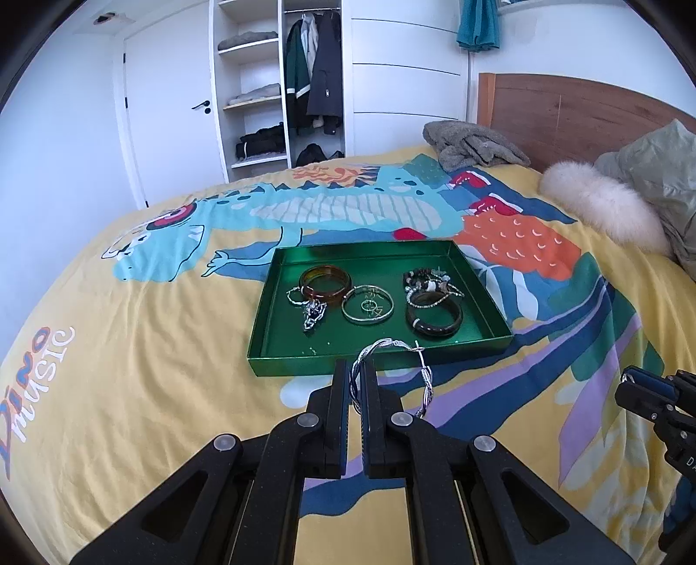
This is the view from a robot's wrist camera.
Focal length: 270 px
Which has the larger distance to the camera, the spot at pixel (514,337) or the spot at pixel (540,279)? The spot at pixel (540,279).
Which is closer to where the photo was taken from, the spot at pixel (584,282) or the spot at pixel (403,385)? The spot at pixel (403,385).
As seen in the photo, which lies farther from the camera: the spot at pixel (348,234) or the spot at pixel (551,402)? The spot at pixel (348,234).
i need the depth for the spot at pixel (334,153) Approximately 63.1 inches.
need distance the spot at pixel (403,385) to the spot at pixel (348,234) Approximately 12.5 inches.
